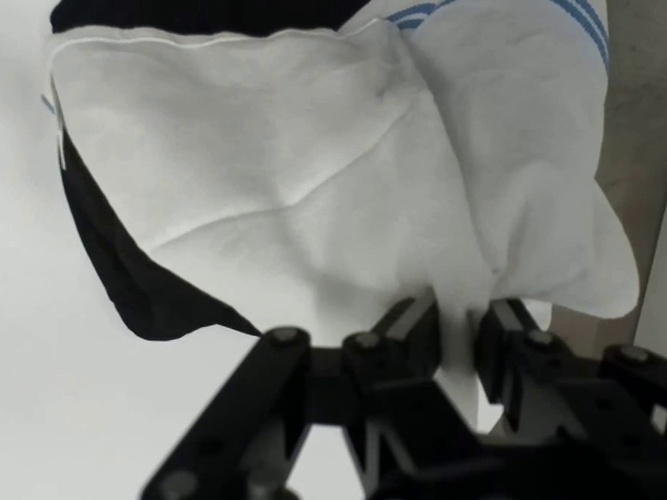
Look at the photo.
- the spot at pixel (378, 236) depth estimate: 0.160 m
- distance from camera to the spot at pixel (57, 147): 0.477 m
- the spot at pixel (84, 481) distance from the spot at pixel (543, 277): 0.664 m
